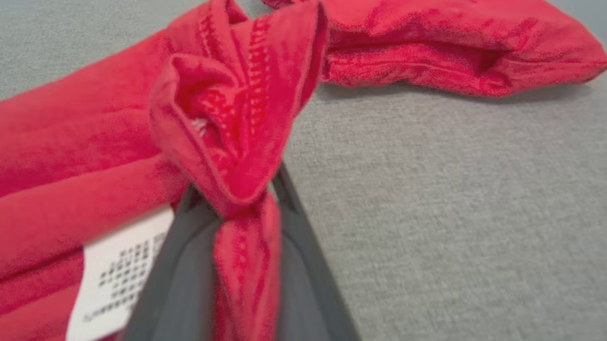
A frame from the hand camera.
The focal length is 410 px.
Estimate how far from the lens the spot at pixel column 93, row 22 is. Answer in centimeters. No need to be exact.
Somewhere near 26 centimeters.
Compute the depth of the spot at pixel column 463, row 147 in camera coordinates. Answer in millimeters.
The depth is 197 millimeters.
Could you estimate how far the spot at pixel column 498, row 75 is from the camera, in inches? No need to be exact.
The spot at pixel column 498, row 75 sits about 8 inches away.
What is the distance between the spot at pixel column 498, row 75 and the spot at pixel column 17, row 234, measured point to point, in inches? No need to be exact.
Looks like 9 inches.
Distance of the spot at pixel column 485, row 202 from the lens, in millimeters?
Its depth is about 177 millimeters.
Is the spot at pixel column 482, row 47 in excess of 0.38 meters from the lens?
no
